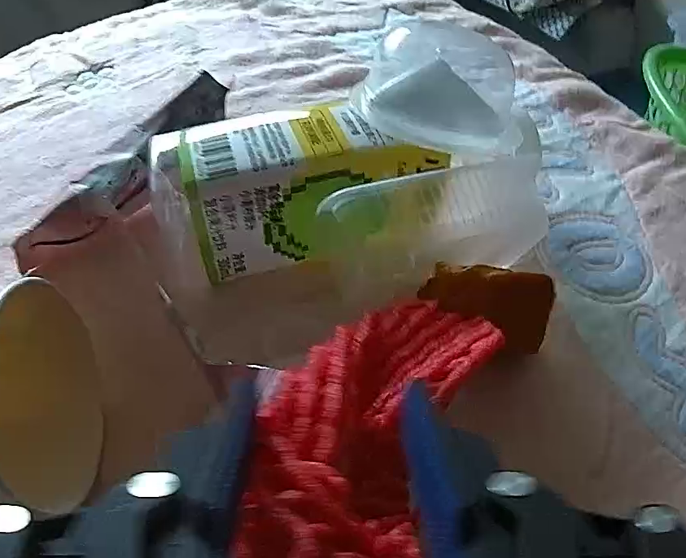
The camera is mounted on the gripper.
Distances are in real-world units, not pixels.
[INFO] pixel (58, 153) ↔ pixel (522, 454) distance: 29 cm
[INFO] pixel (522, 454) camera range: 15 cm
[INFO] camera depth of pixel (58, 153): 26 cm
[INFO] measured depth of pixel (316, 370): 13 cm
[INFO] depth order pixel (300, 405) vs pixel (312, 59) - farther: pixel (312, 59)
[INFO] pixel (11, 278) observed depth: 20 cm
